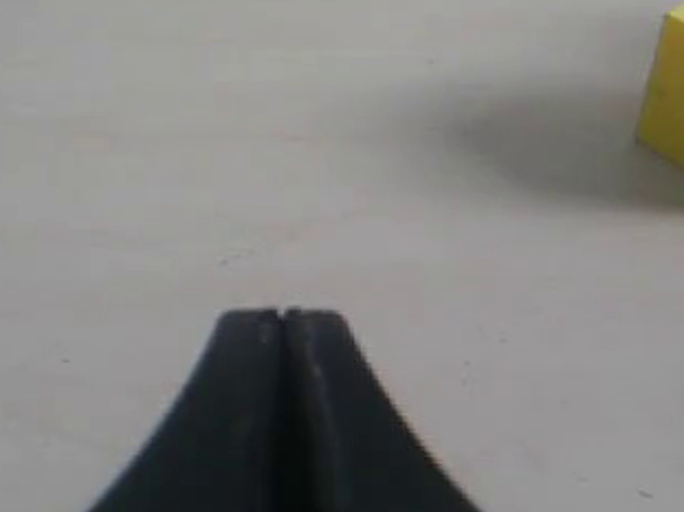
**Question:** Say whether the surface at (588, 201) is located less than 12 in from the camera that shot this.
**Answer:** No.

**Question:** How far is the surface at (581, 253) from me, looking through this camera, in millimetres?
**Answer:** 392

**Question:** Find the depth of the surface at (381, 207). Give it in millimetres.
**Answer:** 405

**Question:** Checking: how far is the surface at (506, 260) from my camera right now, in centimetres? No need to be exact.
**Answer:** 39

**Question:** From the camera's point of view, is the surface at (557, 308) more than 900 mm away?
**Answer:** No.

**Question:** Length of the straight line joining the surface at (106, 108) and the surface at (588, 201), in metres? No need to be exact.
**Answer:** 0.20

